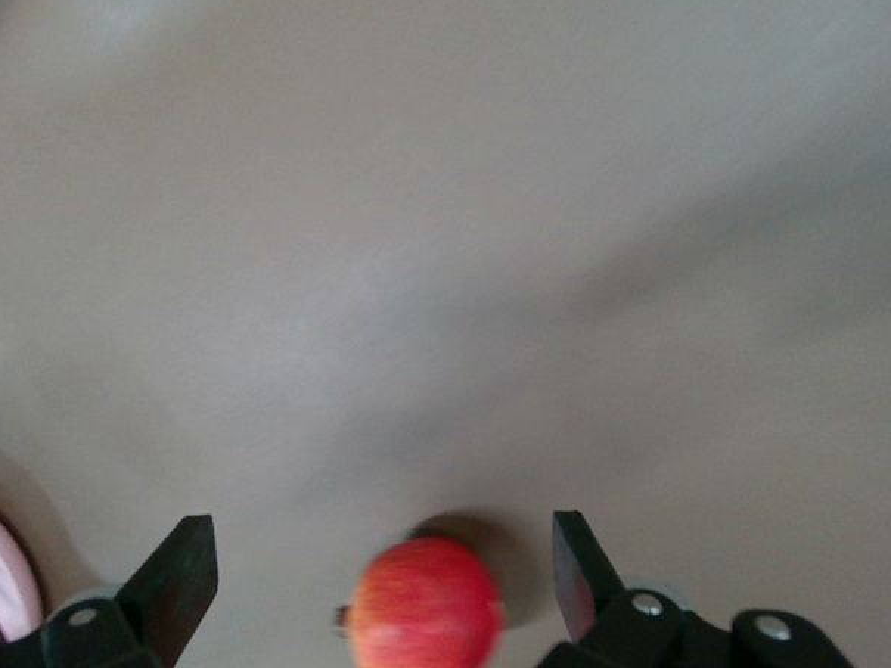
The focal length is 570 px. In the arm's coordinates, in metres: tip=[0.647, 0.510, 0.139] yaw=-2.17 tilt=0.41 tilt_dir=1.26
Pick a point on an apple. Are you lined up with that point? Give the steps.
Apple: at (427, 606)
Where the gripper would land: (503, 375)
Offset right in the picture ≈ -0.019 m
Offset up in the picture ≈ -0.096 m
Picture right, in the arm's axes = (cos(yaw), sin(yaw)) = (cos(-2.17), sin(-2.17)) = (-0.564, -0.826)
Picture up, in the arm's axes = (-sin(yaw), cos(yaw)) = (0.826, -0.564)
Move = offset right × picture right + offset up × picture up = -0.019 × (-0.564, -0.826) + (-0.096) × (0.826, -0.564) = (-0.069, 0.070) m
Goal = tip + move = (0.647, 0.510) + (-0.069, 0.070) = (0.578, 0.580) m
Distance to move = √((-0.069)² + 0.070²) = 0.098 m
Lined up (within 0.02 m)? 0.098 ≥ 0.02, so no
